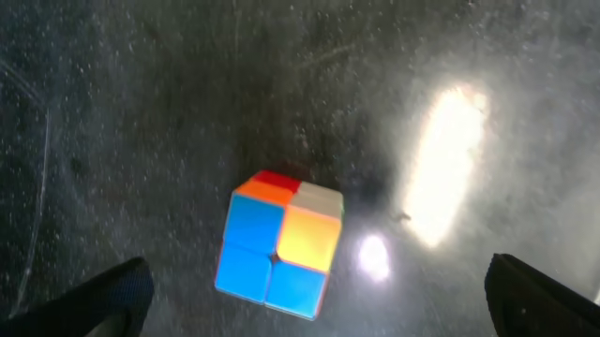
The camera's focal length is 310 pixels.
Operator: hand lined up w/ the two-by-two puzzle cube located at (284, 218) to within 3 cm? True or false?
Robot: True.
